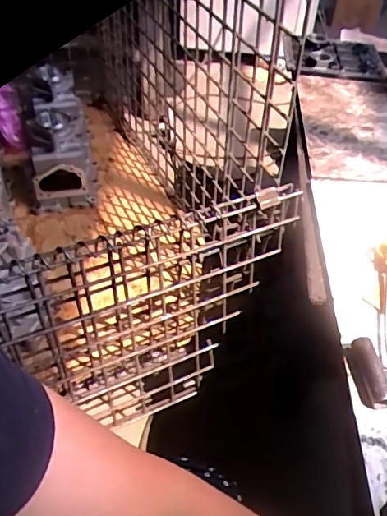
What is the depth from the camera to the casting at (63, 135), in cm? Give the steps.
Opposite edges: (51, 64), (62, 209)
Physical size across the line of sight ~ 35.1 cm
Size in pixels = sqrt((62 - 51)**2 + (209 - 64)**2) = 145 px
Focal length ~ 480 px
Distance = focal length * physical size / size in pixels = 480 * 35.1 / 145 = 116.2 cm
